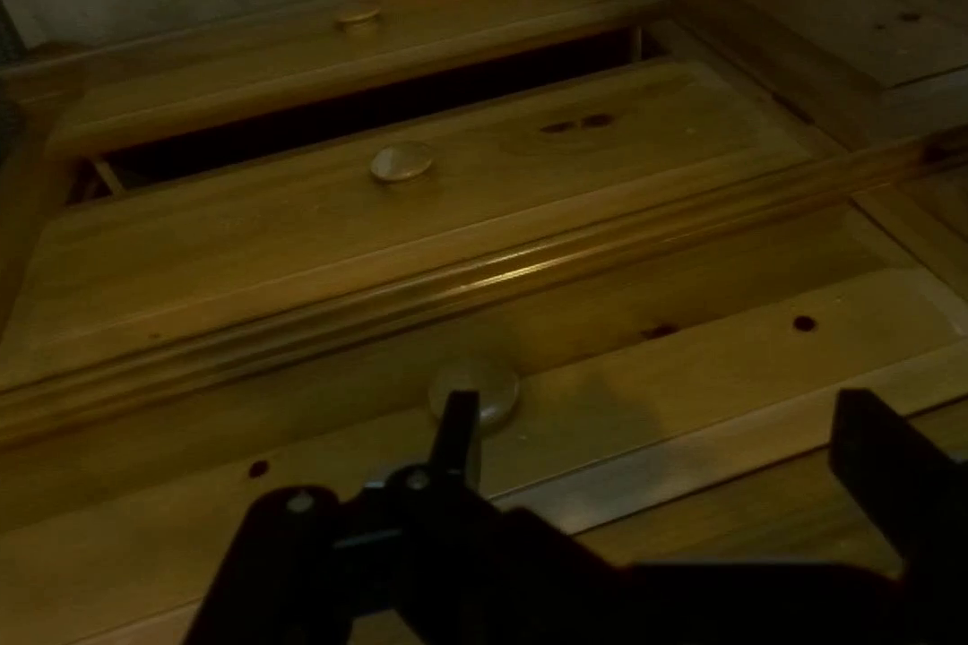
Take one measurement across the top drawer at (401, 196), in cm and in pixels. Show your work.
Physical size: about 52.1 cm
Edges: (15, 304), (748, 100)
Apparent size = sqrt((748 - 15)^2 + (304 - 100)^2) = 761 px
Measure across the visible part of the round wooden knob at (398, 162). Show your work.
Physical size: about 4.4 cm
Edges: (371, 168), (432, 155)
Apparent size = sqrt((432 - 371)^2 + (168 - 155)^2) = 62 px
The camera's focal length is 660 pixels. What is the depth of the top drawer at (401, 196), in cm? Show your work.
Distance = focal length * physical size / apparent size = 660 * 52.1 / 761 = 45.2 cm
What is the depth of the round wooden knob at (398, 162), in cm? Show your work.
Distance = focal length * physical size / apparent size = 660 * 4.4 / 62 = 46.8 cm
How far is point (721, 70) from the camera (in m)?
0.555
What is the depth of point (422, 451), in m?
0.313
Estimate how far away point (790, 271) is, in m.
0.377
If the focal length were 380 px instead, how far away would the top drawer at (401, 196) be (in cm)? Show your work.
Distance = focal length * physical size / apparent size = 380 * 52.1 / 761 = 26.0 cm
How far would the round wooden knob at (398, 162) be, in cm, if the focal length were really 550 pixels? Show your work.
Distance = focal length * physical size / apparent size = 550 * 4.4 / 62 = 39.0 cm
